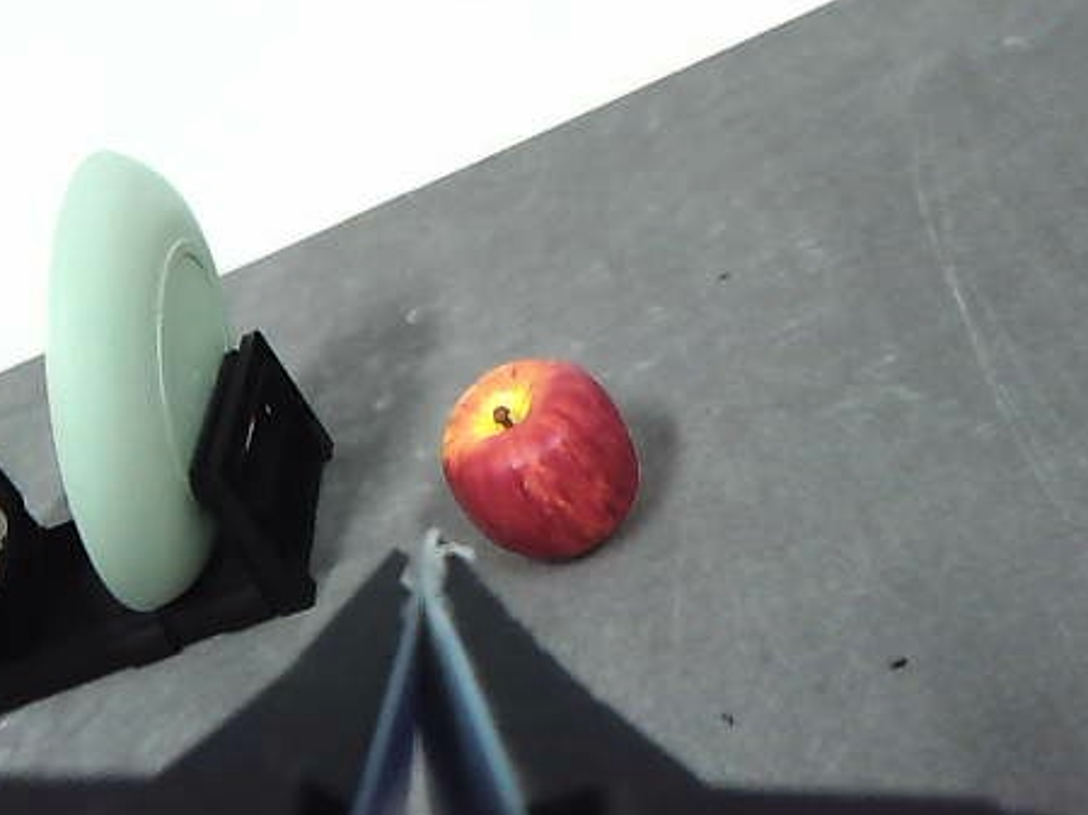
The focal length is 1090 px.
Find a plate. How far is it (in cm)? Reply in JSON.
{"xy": [139, 322], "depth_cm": 40.6}
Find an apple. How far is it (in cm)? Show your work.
Location: (542, 472)
Opposite edges: (470, 387), (612, 529)
Apparent size = sqrt((612 - 470)**2 + (529 - 387)**2) = 201 px
Real size ~ 7.6 cm
Distance = focal length * real size / apparent size = 1090 * 7.6 / 201 = 41.2 cm
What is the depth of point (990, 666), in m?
0.309
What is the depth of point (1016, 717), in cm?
29.5
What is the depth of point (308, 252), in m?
0.798
